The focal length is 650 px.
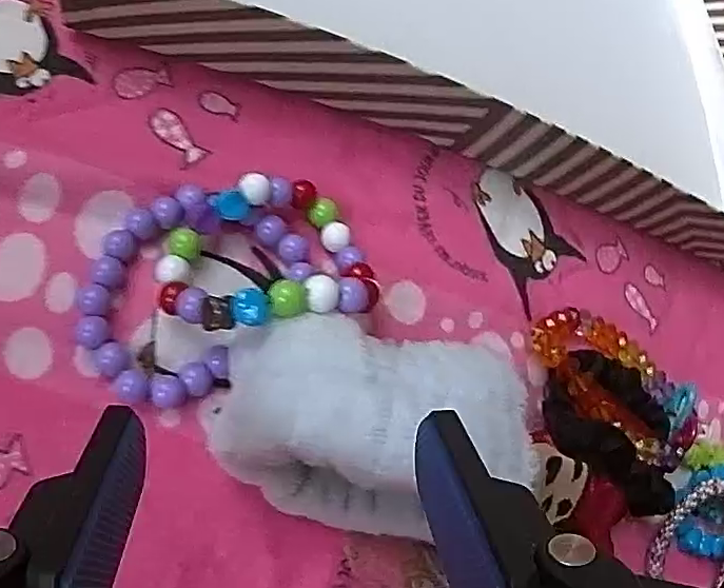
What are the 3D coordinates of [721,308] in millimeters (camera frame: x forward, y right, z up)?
(284, 177, -8)

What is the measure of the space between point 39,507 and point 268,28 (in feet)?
0.51

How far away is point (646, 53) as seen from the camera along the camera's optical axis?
1.069ft

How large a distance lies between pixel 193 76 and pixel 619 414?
191 millimetres

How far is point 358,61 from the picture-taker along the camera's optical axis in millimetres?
195

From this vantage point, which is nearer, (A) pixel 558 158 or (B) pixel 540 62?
(A) pixel 558 158

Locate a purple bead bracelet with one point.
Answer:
(129, 309)

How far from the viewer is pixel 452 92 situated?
0.20m

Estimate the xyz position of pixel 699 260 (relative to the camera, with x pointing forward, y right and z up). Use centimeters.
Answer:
(28.6, 16.5, 1.5)

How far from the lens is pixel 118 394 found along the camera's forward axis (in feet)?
0.54

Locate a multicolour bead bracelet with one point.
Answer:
(286,257)

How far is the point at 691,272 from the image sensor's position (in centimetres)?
28.1

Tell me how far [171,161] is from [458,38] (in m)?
0.14

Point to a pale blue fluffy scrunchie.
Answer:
(371, 414)

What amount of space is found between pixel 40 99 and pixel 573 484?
0.671ft

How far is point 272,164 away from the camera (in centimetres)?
20.9

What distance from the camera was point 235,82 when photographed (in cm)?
21.4

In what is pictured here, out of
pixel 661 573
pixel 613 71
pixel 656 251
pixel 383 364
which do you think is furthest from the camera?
pixel 613 71

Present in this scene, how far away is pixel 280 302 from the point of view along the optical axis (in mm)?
158

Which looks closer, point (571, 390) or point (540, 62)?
point (571, 390)
